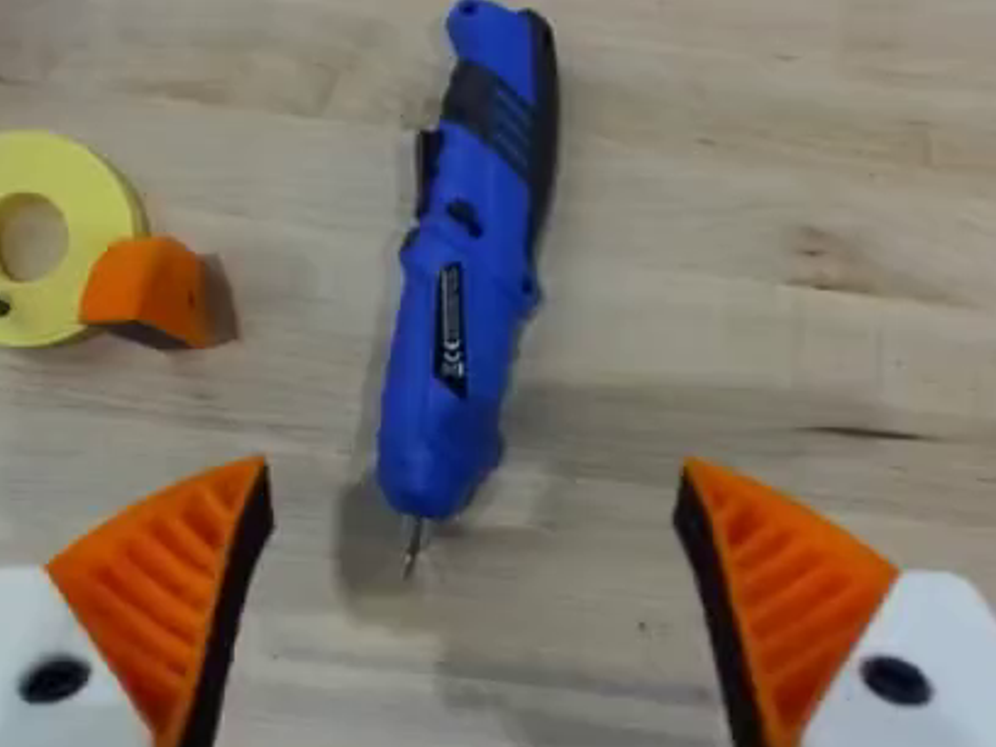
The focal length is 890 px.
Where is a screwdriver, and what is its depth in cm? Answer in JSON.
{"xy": [491, 145], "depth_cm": 34.2}
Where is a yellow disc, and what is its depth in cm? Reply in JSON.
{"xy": [8, 167], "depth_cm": 36.2}
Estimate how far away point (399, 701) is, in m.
0.374
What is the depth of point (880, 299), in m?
0.381
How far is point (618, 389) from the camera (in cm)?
37.8
